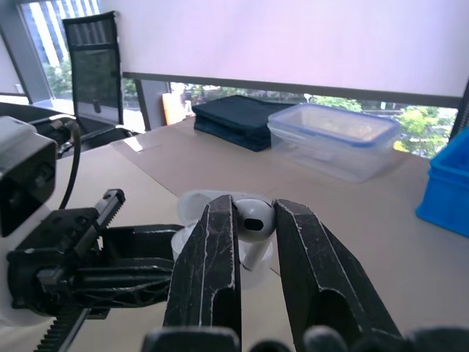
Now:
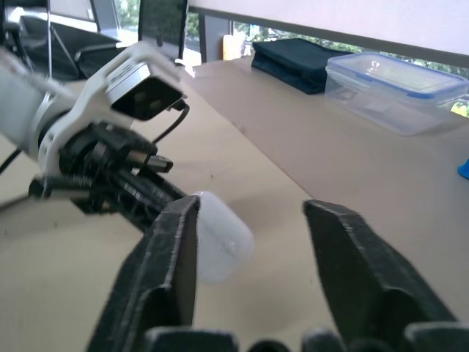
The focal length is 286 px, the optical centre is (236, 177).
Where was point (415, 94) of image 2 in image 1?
[357, 144]
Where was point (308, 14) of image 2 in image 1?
[240, 70]
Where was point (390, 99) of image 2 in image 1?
[336, 151]
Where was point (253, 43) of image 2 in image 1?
[193, 106]
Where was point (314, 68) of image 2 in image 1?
[257, 126]
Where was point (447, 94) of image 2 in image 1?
[386, 137]
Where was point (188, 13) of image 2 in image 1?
[123, 78]
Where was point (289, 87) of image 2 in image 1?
[236, 146]
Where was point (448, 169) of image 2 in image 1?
[408, 215]
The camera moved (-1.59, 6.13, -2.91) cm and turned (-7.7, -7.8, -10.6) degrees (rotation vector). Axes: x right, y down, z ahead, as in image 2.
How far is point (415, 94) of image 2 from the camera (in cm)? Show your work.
Match in image 1: (357, 144)
Lens distortion: small
With the camera's turn undone = (357, 144) rotated by (7.7, 7.8, 10.6) degrees = (417, 130)
Parallax in y = 130 - 94 = 36 px
Pixels from centre = 130 - 177 = -47 px
Depth = (focal length × move down - pixels from centre × move ahead) / parallax = (286 × 6.13 - (-47) × (-2.91)) / 36 = (1753.18 - 136.77) / 36 = 1616.41 / 36 = 44.9 cm
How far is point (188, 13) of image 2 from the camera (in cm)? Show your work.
Match in image 1: (123, 78)
Lens distortion: small
With the camera's turn undone = (123, 78) rotated by (7.7, 7.8, 10.6) degrees = (184, 21)
Parallax in y = 21 - 13 = 8 px, too small to triangulate
Depth ≈ 130.5 cm
